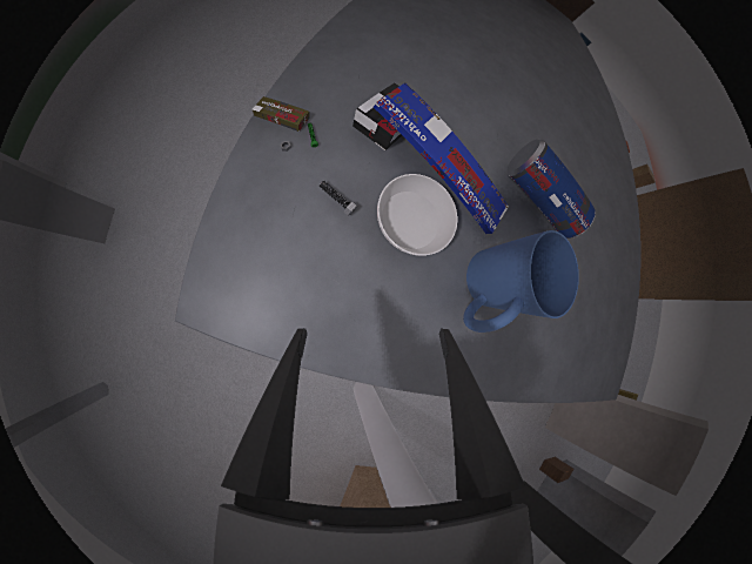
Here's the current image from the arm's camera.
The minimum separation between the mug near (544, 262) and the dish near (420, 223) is 4 cm.
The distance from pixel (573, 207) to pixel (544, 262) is 10 cm.
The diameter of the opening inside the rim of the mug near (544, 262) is 7 cm.
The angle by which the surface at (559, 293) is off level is 88°.
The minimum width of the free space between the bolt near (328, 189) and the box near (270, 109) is 7 cm.
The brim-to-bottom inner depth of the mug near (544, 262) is 9 cm.
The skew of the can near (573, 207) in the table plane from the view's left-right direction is 36°.
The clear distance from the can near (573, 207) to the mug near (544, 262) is 8 cm.
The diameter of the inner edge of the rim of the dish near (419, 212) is 7 cm.
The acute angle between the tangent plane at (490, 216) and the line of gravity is 78°.
